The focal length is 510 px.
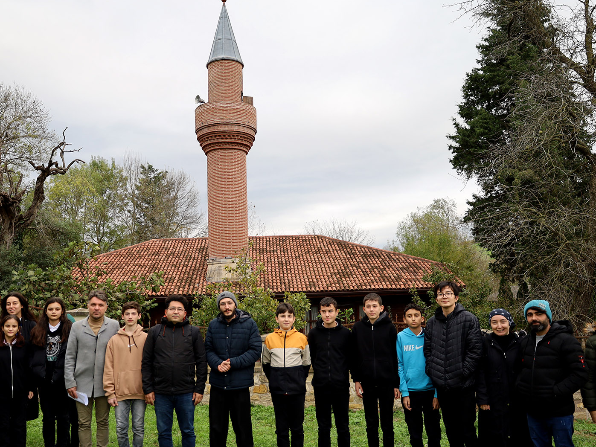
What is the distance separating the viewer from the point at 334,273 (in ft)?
64.3

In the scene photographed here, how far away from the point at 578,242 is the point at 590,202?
66.2 inches

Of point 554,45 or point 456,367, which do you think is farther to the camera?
point 554,45

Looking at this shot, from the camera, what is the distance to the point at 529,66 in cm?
1630

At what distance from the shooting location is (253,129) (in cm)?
1580

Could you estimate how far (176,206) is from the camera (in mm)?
32452

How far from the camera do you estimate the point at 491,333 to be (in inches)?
192

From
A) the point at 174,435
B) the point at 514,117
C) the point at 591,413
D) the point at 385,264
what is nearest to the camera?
the point at 591,413

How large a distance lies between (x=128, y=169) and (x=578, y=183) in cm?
2567

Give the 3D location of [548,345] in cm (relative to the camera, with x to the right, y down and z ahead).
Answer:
(207, 102, 443)

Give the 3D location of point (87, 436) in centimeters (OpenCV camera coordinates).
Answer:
(-212, 215, 494)

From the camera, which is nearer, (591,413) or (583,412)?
(591,413)

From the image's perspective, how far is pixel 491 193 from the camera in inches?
687

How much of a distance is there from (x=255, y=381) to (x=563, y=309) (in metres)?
7.70

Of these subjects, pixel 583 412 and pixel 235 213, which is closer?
pixel 583 412

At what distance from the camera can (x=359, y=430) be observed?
7512mm

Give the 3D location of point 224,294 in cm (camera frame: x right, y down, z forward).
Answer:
(-74, 70, 501)

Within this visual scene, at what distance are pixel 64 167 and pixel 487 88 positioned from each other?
16.8m

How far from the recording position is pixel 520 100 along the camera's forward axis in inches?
490

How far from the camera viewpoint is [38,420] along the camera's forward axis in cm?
706

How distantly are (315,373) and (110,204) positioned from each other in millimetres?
28705

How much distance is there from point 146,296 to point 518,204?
9072 millimetres

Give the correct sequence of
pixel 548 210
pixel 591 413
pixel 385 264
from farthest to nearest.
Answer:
pixel 385 264, pixel 548 210, pixel 591 413
